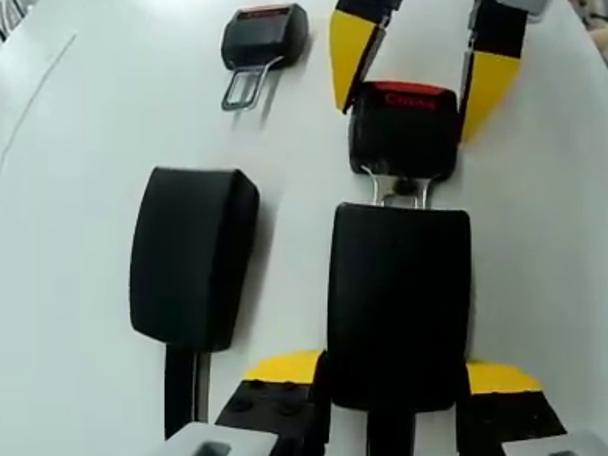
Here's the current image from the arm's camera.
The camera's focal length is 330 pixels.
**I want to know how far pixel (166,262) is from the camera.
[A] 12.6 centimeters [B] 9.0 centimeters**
A

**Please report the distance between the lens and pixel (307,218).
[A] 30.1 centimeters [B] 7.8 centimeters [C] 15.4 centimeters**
C

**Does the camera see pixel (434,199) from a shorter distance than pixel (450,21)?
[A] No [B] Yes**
B

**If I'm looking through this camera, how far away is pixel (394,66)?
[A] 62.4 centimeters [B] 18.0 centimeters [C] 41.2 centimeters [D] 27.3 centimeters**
B

